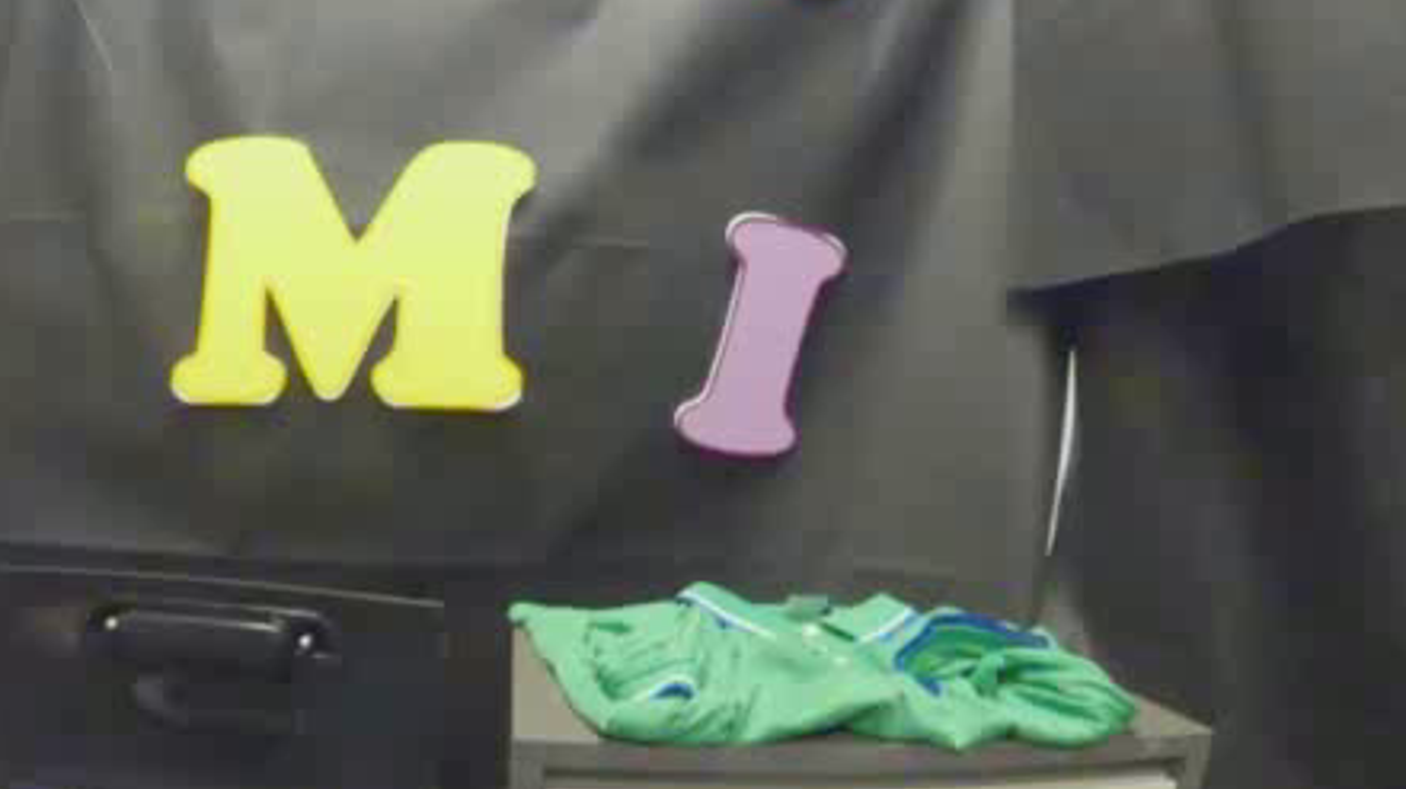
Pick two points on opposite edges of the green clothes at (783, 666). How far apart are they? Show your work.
Actual span ~ 32.8 cm
Edge pixels: (540, 661), (1102, 673)
Span in the image = sqrt((1102 - 540)**2 + (673 - 661)**2) = 562 px
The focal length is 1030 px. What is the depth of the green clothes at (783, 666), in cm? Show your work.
Depth = focal length * actual span / span in the image = 1030 * 32.8 / 562 = 60.1 cm
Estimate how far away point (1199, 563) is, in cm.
90.7
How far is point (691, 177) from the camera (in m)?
1.019
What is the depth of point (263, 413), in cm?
96.9
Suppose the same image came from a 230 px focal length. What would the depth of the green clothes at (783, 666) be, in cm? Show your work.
Depth = focal length * actual span / span in the image = 230 * 32.8 / 562 = 13.4 cm
